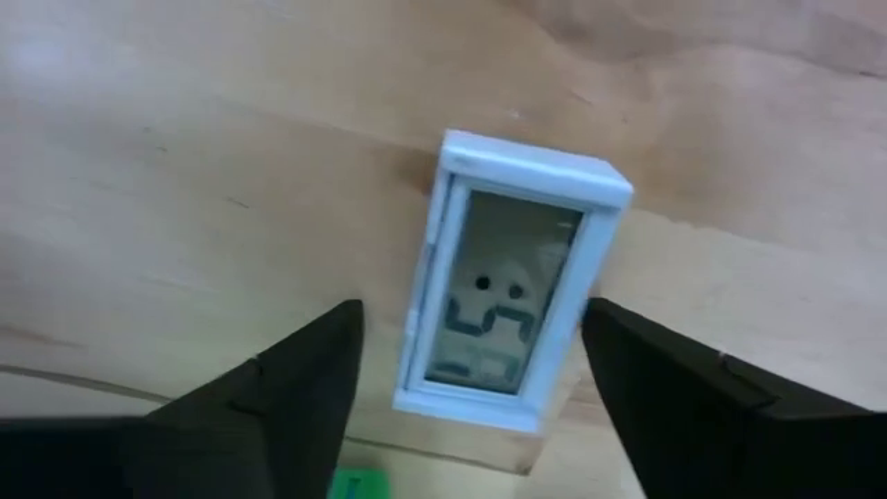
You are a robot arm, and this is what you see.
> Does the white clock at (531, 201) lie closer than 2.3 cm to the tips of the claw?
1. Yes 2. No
2
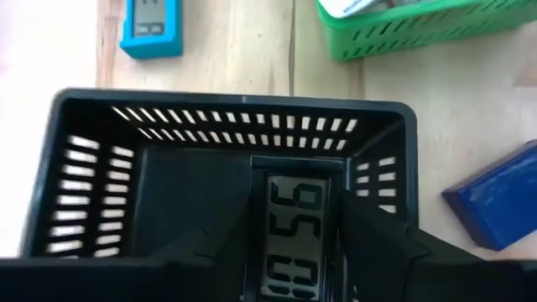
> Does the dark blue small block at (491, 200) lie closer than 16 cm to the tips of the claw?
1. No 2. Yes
2
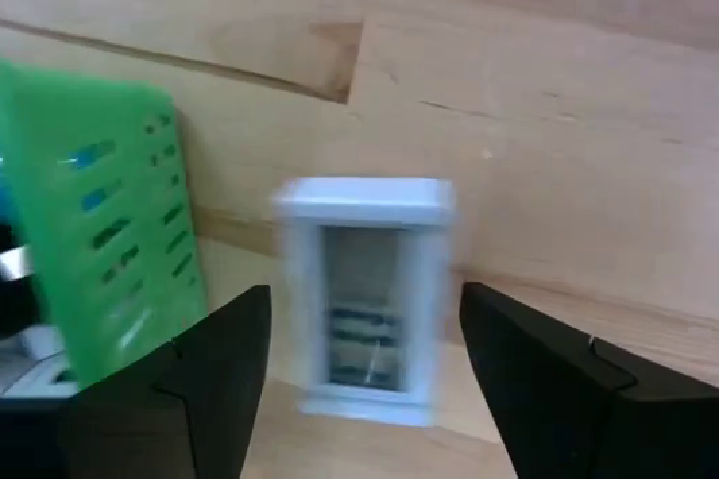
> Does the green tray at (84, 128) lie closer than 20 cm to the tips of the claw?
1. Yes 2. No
1
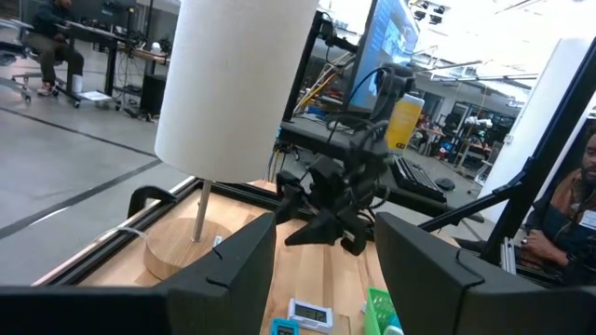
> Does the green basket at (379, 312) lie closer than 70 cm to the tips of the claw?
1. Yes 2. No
1
